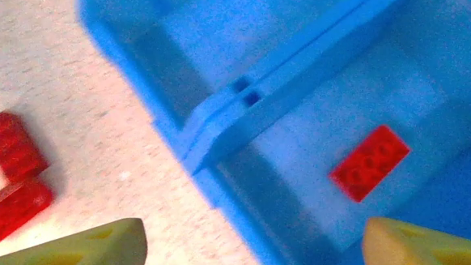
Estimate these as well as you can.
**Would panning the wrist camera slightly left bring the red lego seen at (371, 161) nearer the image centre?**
no

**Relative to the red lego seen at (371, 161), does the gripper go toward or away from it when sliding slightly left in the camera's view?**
away from

